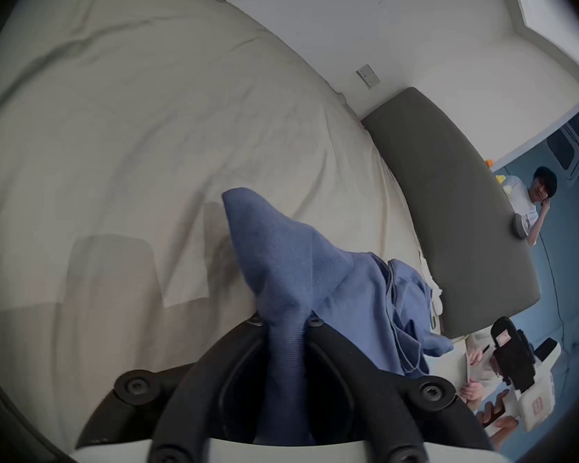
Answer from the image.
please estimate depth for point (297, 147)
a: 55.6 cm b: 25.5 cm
b
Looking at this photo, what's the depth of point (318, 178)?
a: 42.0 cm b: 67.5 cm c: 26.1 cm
c
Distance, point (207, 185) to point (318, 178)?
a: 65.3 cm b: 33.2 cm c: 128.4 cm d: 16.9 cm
d
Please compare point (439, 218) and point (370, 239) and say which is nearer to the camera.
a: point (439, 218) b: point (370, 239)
b
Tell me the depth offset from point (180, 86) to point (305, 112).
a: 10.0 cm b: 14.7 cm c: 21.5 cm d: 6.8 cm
c
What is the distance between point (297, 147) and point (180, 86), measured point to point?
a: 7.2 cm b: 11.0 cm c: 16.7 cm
c
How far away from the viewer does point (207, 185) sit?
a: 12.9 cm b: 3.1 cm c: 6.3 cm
a
